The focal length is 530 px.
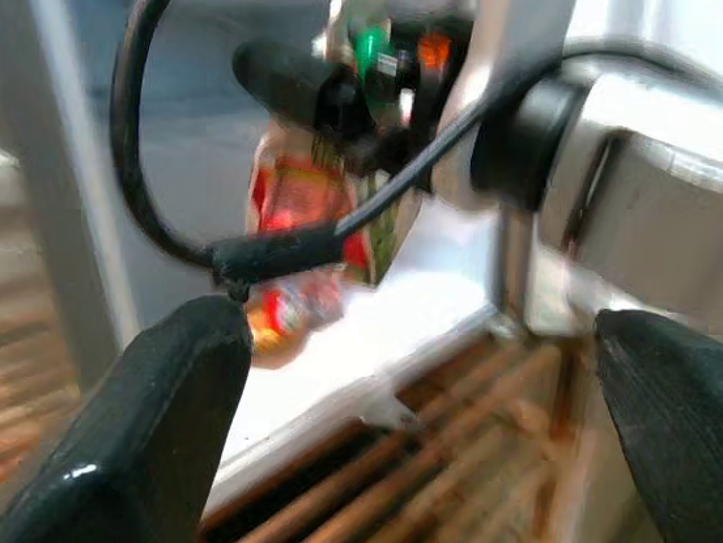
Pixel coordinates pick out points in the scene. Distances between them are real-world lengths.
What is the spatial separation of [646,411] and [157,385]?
7.1cm

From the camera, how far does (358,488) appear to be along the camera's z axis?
1.251 ft

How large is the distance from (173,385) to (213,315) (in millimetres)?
20

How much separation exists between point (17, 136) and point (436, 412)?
1.164 ft

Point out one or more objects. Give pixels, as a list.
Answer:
- carton (298, 207)

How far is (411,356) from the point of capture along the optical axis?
1.492 ft

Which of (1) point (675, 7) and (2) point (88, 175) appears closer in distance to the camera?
(2) point (88, 175)

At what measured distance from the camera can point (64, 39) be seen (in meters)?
0.21

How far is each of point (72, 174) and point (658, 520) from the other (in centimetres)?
23.2

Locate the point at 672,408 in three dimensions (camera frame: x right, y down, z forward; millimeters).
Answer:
(44, 20, 73)

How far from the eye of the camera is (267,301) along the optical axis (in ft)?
1.34

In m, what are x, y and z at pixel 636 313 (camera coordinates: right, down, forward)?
(0.047, 0.007, 0.089)

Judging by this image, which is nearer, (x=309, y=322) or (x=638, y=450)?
(x=638, y=450)

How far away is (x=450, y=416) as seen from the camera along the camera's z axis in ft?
1.47

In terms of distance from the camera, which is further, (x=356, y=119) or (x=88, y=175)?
(x=88, y=175)

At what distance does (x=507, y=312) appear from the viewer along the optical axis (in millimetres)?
532

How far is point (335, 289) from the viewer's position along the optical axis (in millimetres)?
486

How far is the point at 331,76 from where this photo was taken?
172 mm
